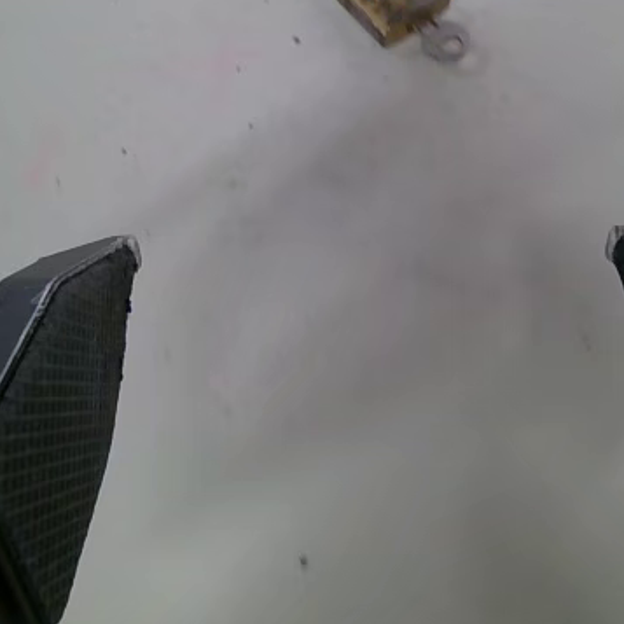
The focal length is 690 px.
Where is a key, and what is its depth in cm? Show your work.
Position in the image: (444, 39)
Edges: (425, 28), (466, 55)
Apparent size = √((466 − 425)² + (55 − 28)²) = 49 px
True size ≈ 1.4 cm
Depth = focal length × true size ÷ apparent size = 690 × 1.4 ÷ 49 = 19.7 cm
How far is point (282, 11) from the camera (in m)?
0.193
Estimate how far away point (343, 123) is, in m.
0.174
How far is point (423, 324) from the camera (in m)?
0.144
